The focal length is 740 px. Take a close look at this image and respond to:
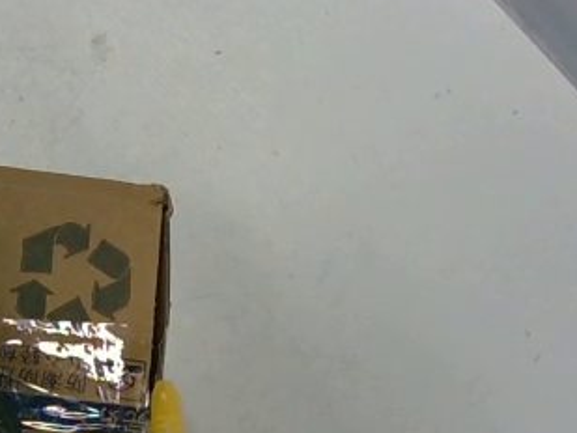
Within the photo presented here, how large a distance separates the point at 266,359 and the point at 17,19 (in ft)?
0.897

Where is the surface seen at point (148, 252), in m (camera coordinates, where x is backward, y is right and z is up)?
(-0.222, -0.043, -0.011)

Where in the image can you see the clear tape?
(64,377)

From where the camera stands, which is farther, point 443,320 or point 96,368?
point 443,320

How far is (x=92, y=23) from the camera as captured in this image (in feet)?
1.588

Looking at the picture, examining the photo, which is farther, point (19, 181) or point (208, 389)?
point (208, 389)

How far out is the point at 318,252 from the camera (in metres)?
0.494

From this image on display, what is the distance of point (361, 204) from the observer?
0.511 metres

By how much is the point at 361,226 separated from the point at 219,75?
139mm

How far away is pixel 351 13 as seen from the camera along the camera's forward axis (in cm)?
54.2

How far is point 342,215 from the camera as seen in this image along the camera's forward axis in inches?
19.89

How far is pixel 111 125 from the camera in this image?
47.1 centimetres

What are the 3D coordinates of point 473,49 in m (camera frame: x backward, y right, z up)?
(-0.565, 0.129, 0.118)

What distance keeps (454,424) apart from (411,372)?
0.146ft

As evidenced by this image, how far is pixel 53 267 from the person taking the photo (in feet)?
0.692

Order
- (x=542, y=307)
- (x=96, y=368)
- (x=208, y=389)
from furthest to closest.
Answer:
(x=542, y=307) > (x=208, y=389) > (x=96, y=368)

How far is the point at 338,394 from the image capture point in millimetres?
477

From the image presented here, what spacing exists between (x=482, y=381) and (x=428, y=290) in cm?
7.1
